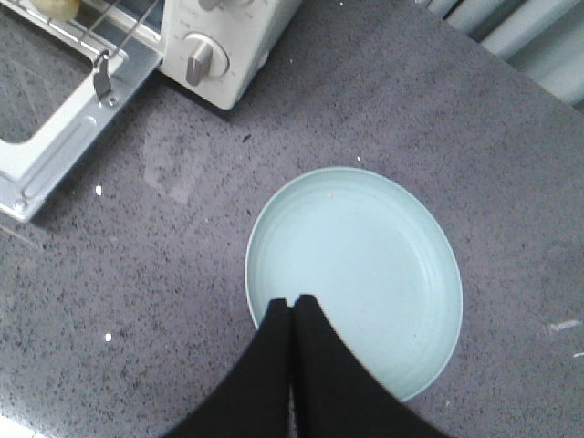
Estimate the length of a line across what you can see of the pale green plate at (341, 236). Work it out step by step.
Real span ≈ 20.3 cm
Edge pixels: (257, 219), (460, 323)
Span in pixels = √((460 - 257)² + (323 - 219)²) = 228 px
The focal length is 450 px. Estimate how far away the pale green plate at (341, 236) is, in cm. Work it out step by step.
Depth = focal length · real span / span in pixels = 450 · 20.3 / 228 = 40.1 cm
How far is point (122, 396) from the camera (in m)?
0.307
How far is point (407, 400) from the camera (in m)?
0.383
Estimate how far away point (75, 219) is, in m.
0.335
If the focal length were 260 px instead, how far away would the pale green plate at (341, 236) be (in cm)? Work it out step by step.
Depth = focal length · real span / span in pixels = 260 · 20.3 / 228 = 23.1 cm
